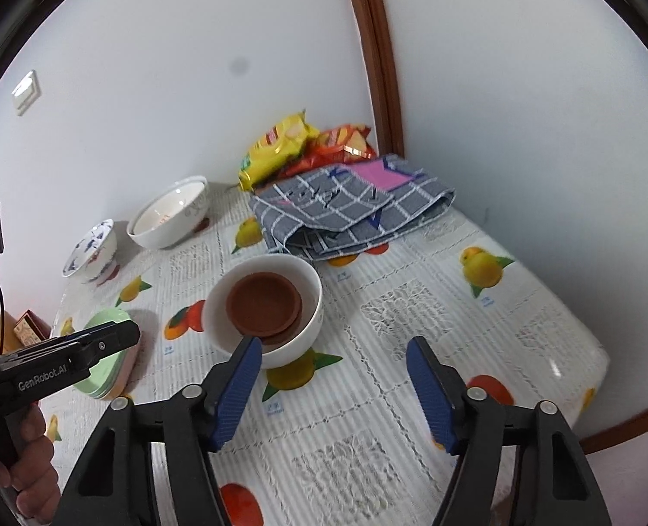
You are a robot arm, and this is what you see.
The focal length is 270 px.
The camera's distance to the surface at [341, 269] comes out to thirty-two centimetres.
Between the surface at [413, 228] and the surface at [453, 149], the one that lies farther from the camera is the surface at [453, 149].
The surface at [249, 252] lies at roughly thirty-nine centimetres from the camera.
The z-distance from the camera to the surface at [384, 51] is forty-five centimetres.
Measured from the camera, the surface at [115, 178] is forty-six centimetres away.
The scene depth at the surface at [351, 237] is thirty-three centimetres.
